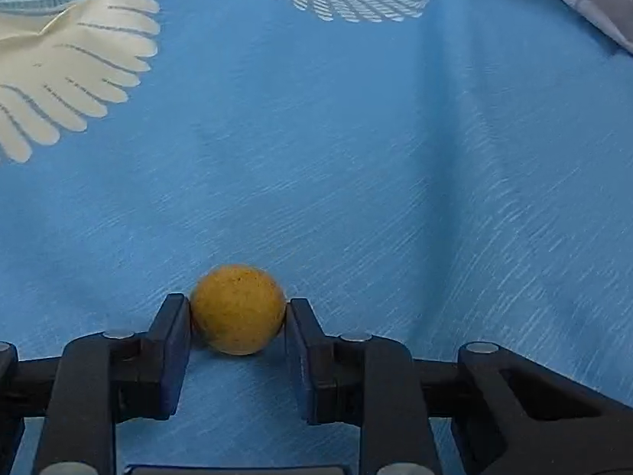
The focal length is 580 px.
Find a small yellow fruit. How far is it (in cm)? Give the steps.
Pixel: (238, 309)
Opposite edges: (238, 264), (238, 356)
Apparent span = 356 - 264 = 92 px
True span ≈ 2.1 cm
Distance = focal length · true span / apparent span = 580 · 2.1 / 92 = 13.2 cm
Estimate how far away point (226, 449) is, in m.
0.122
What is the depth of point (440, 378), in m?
0.088
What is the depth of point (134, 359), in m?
0.098
